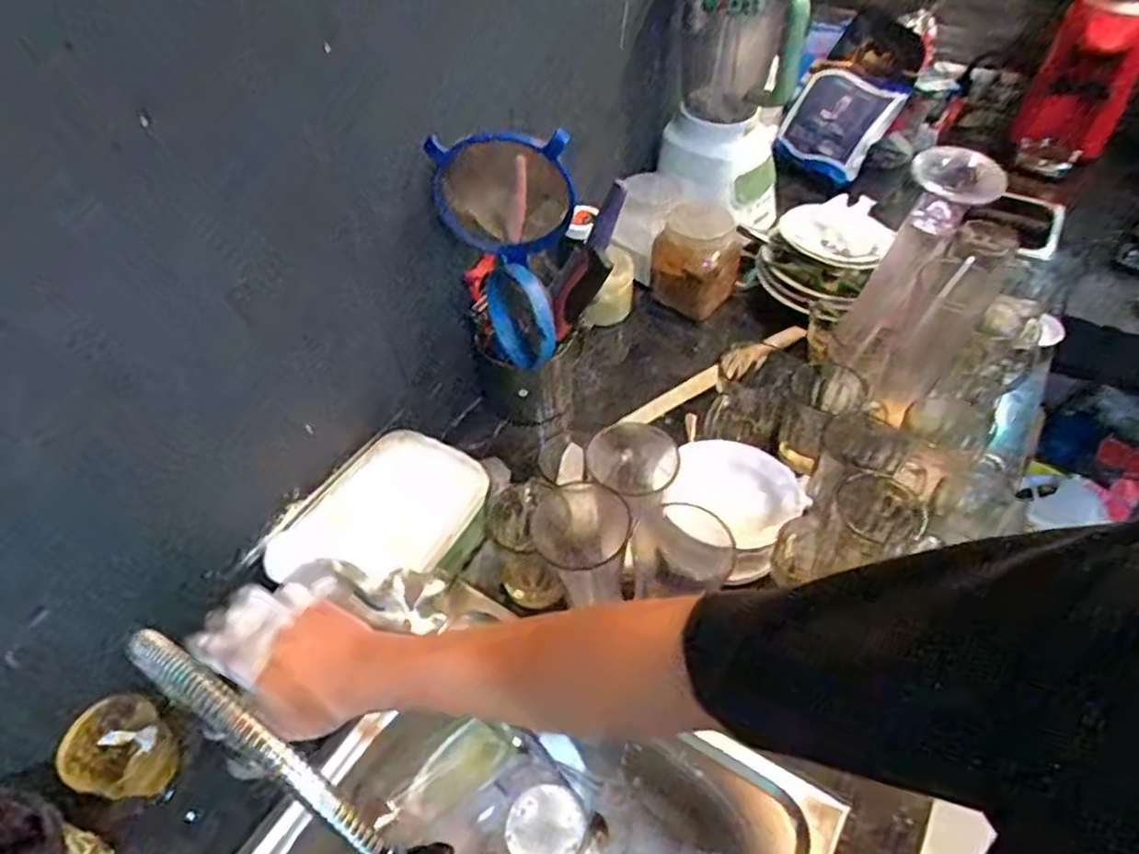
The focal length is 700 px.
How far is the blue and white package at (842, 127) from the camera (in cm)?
116.3
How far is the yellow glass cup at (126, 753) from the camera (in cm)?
57.3
